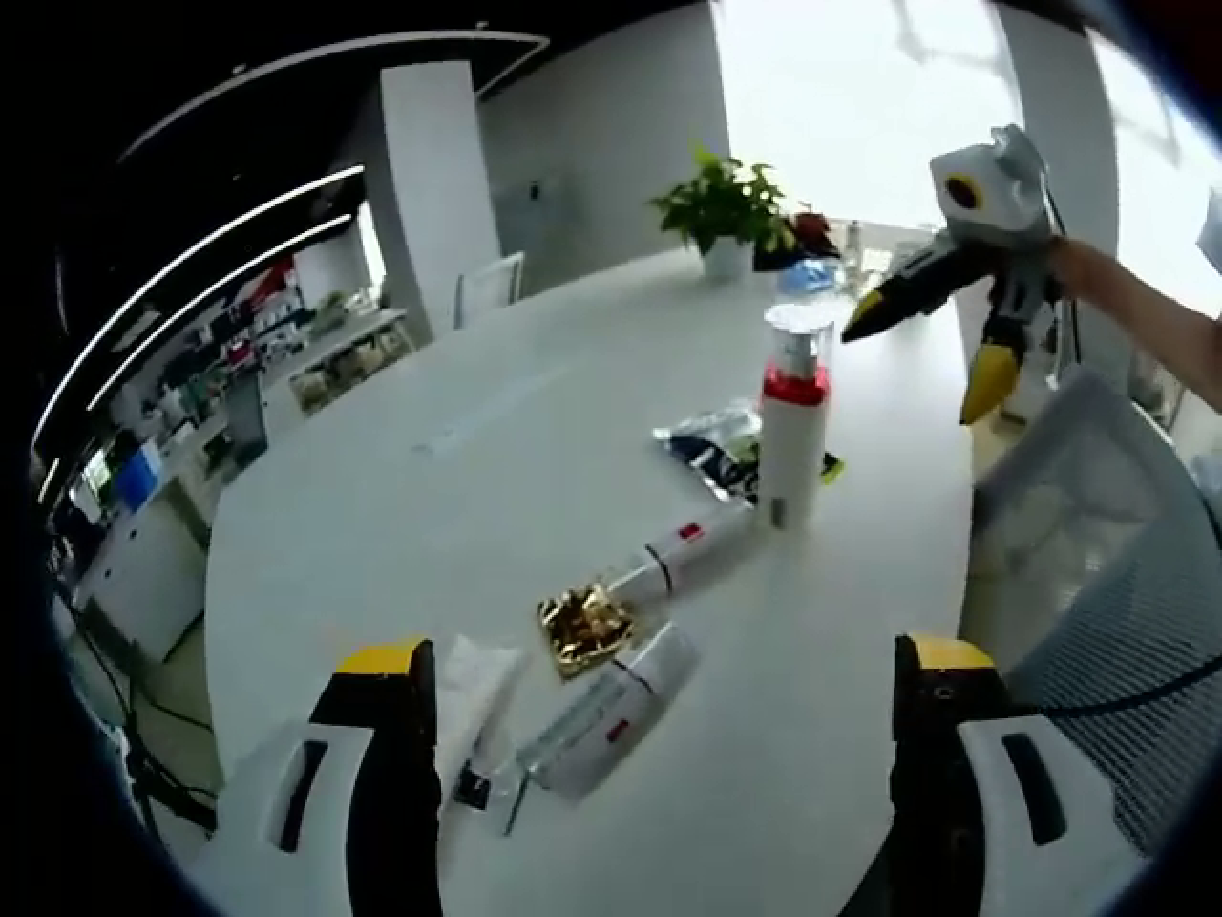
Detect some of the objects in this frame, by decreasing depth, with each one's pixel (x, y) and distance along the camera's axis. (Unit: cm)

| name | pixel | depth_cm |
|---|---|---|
| clear glass bottle | [852, 249] | 128.8 |
| white chair | [491, 287] | 115.0 |
| green potted plant | [730, 207] | 82.9 |
| blue plastic packet | [806, 277] | 82.2 |
| gold foil packet | [585, 627] | 25.2 |
| white bottle | [795, 386] | 21.4 |
| white plastic packet | [472, 677] | 21.4 |
| white plastic packet | [627, 698] | 18.8 |

